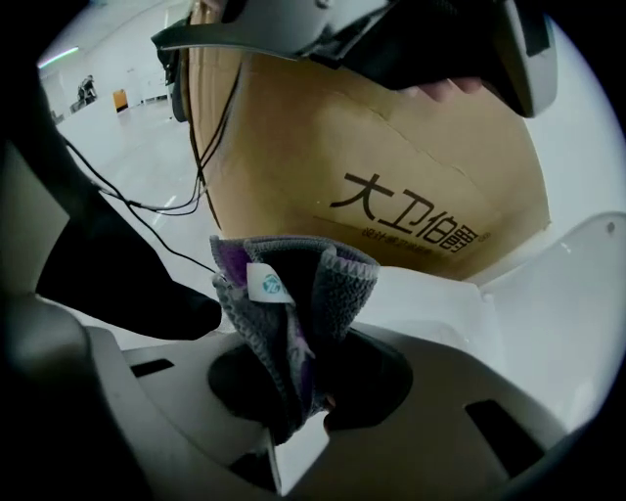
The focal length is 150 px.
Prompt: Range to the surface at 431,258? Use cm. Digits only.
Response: 31

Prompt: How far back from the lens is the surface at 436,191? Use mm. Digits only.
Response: 181

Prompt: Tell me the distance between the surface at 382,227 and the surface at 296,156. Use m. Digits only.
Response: 0.19

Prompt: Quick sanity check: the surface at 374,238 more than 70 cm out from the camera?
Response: No

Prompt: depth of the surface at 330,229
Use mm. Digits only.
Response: 269

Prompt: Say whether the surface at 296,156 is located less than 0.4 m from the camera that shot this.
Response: Yes

